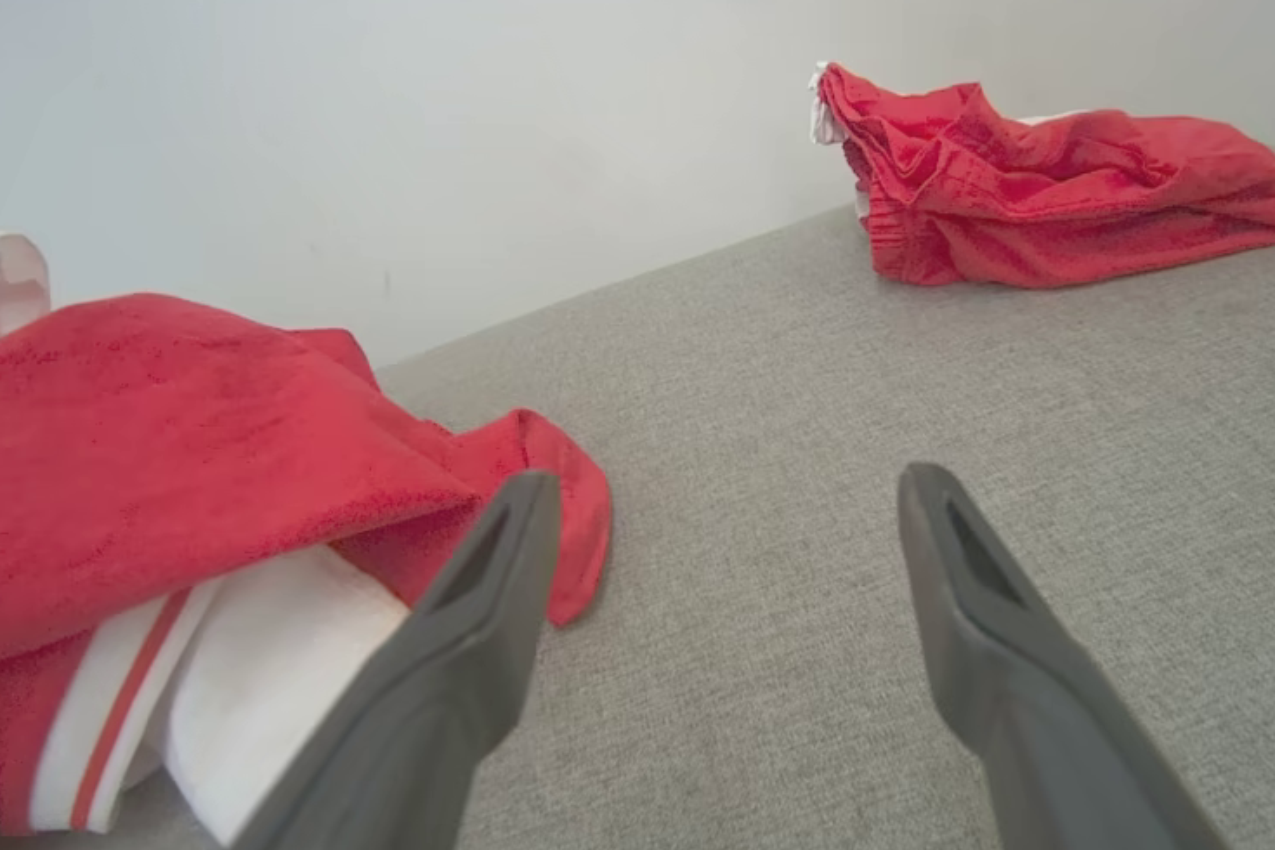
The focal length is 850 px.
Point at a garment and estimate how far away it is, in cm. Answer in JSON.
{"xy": [1071, 200], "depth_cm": 29.0}
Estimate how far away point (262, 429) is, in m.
0.193
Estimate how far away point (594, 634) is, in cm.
22.2
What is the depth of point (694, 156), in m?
0.576
